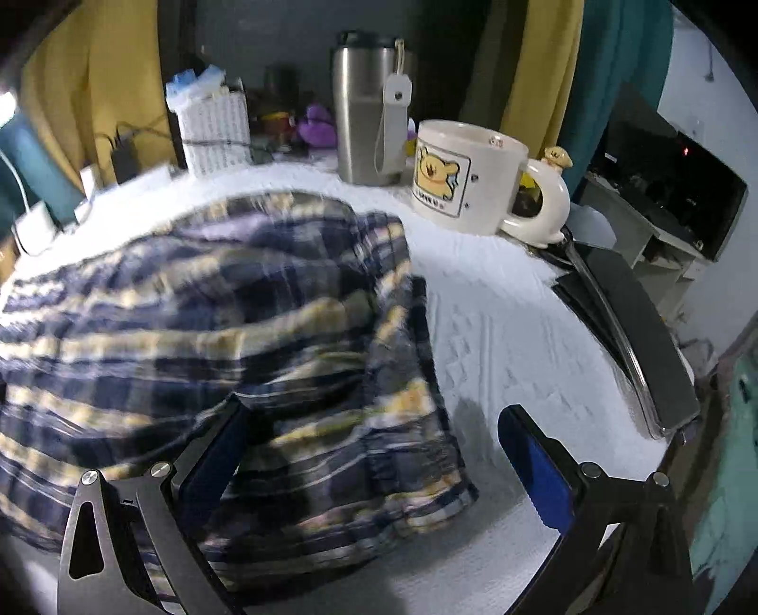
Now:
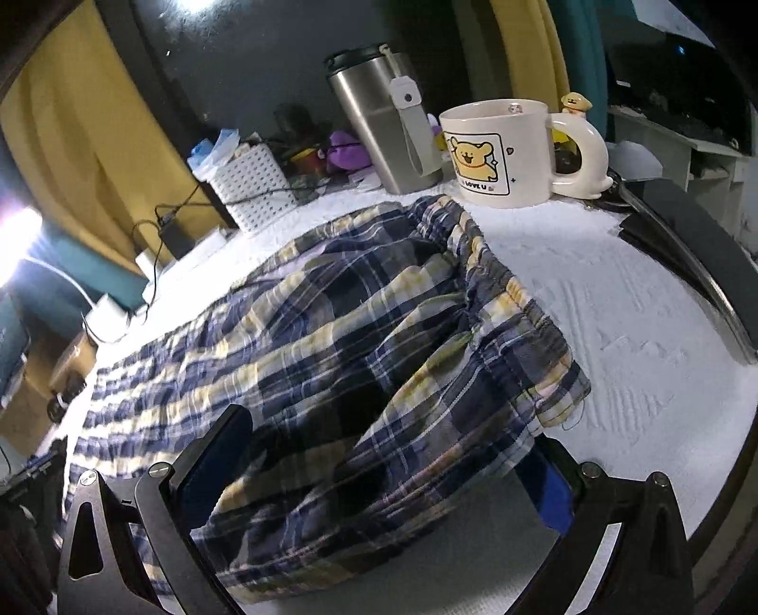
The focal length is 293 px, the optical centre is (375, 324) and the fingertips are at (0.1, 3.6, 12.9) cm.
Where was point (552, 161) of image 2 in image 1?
[511, 201]
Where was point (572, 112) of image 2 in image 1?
[550, 164]
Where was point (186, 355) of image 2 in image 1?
[94, 292]
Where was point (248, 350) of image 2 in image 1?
[153, 310]
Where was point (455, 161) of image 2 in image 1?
[418, 170]
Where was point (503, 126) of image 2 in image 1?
[478, 153]
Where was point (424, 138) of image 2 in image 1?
[396, 139]
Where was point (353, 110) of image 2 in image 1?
[341, 90]
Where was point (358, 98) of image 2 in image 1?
[352, 80]
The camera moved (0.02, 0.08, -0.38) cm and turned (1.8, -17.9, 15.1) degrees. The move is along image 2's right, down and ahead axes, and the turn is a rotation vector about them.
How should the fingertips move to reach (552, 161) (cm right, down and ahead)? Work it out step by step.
In image 1: (511, 201)
Lens distortion: too large to triangulate
Estimated depth ≈ 18.1 cm
Right of the camera ≈ 14.6 cm
Down from the camera ≈ -13.5 cm
From the fingertips = (right, down, depth) - fingertips = (14.6, -13.5, 18.1) - (0.1, 3.6, 12.9) = (14.5, -17.1, 5.2) cm
Would closing now pinch that exact spot? no
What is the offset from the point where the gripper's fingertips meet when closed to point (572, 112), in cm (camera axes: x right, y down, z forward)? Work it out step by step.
In image 1: (550, 164)
Lens distortion: too large to triangulate
Estimated depth ≈ 13.6 cm
Right of the camera ≈ 14.6 cm
Down from the camera ≈ -15.8 cm
From the fingertips = (right, down, depth) - fingertips = (14.6, -15.8, 13.6) - (0.1, 3.6, 12.9) = (14.5, -19.4, 0.7) cm
Would closing now pinch that exact spot? no
